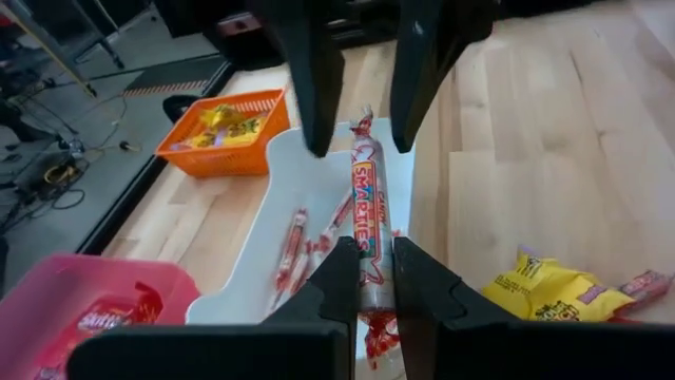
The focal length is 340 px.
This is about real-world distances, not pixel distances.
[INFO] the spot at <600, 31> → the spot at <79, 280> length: 65.7 centimetres
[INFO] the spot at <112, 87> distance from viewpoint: 351.3 centimetres
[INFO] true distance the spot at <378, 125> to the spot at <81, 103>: 418.4 centimetres
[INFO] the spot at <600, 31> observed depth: 41.6 centimetres
